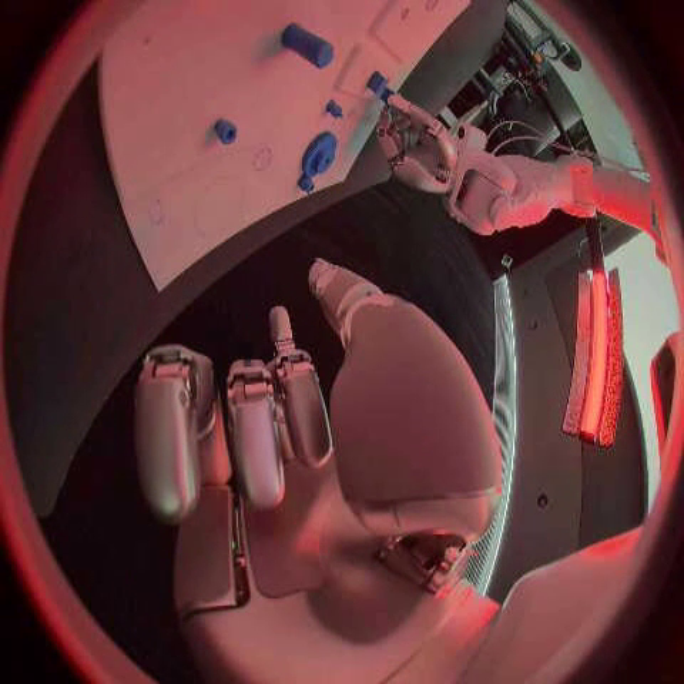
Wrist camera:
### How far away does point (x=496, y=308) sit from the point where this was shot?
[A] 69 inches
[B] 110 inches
[A]

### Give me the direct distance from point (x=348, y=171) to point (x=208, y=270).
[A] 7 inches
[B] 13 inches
[B]

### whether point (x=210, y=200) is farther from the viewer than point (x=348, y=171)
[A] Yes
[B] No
[B]

